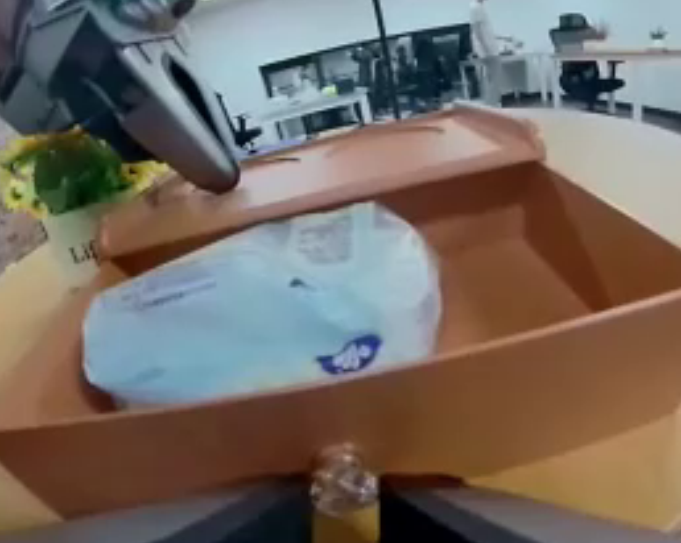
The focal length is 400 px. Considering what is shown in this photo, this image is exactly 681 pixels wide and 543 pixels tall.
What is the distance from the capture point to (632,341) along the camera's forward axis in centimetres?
10.1

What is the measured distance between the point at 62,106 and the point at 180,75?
73mm

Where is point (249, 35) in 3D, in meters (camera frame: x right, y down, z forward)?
(-1.207, -3.126, 4.782)

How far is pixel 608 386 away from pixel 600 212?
0.214 ft

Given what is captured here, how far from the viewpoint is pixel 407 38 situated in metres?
4.727

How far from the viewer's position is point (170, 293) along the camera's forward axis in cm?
13.7

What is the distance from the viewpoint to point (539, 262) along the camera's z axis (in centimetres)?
18.2

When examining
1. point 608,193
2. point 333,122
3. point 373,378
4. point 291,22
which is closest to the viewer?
point 373,378

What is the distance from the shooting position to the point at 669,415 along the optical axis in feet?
0.344

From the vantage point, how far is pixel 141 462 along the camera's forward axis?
0.361 ft

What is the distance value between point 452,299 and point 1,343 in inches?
13.40

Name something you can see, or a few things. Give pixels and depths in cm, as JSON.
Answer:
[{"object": "white-and-blue soft plastic packet", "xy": [265, 301], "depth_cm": 13.3}]

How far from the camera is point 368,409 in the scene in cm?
10.5

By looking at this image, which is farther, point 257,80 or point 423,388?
point 257,80

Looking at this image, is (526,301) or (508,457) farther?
(526,301)

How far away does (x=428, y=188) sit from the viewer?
0.198m

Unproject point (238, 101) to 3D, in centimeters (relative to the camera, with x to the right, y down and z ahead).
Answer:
(-136.1, -228.2, 503.5)

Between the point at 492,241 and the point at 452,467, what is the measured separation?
133mm
